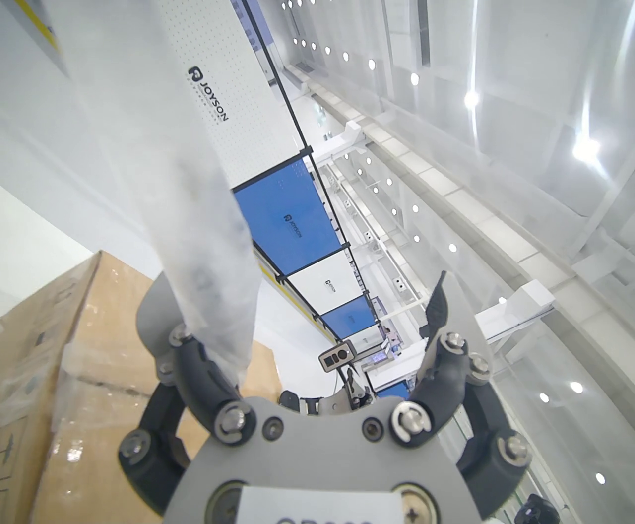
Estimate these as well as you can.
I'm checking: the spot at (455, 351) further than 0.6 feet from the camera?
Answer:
No
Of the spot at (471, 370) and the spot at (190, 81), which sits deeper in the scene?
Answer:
spot at (190, 81)
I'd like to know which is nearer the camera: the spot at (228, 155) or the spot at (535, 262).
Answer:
spot at (228, 155)
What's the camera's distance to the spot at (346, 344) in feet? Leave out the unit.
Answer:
1.4
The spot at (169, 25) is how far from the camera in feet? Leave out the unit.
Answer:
4.6
